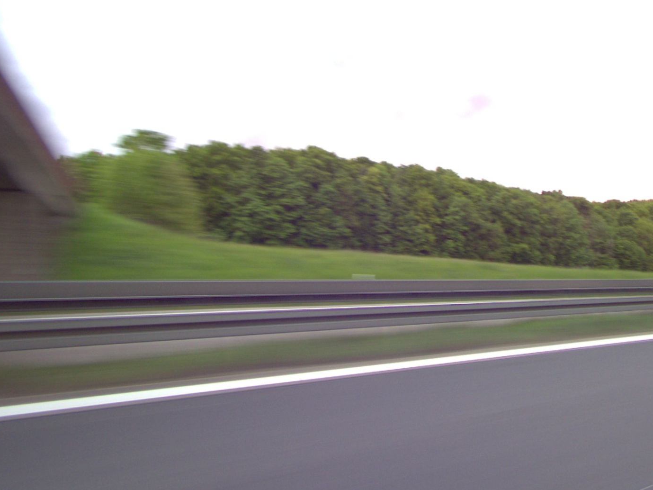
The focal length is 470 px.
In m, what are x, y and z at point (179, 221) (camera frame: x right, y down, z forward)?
(-12.66, -1.90, 41.64)

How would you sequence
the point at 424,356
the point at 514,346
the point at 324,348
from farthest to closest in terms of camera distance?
the point at 514,346, the point at 324,348, the point at 424,356

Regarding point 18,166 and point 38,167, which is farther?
point 38,167

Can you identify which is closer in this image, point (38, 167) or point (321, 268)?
point (38, 167)

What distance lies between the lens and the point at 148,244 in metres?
25.8

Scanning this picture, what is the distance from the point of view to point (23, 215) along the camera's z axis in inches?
724

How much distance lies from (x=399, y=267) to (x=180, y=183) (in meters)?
22.3

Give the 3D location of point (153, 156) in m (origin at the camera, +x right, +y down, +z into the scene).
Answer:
(-14.65, -7.27, 41.50)

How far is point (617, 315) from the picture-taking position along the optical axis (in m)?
11.0

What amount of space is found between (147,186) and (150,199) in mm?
1171

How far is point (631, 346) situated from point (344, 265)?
20.3m

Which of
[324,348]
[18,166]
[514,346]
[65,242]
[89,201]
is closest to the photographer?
[324,348]

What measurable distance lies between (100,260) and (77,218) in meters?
5.49

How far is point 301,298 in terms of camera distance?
9570 mm

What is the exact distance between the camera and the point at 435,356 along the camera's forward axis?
7092 mm

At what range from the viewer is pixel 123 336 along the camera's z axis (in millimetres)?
5704

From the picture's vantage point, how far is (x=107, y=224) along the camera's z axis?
88.3 ft

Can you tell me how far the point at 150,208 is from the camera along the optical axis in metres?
37.7

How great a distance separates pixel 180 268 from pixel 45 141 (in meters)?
8.40

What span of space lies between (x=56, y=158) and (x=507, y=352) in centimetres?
1848

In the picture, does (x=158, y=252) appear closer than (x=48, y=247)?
No

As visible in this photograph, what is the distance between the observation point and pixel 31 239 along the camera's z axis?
1840 centimetres

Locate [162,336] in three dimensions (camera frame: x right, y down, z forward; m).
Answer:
(-2.03, 1.10, 5.94)
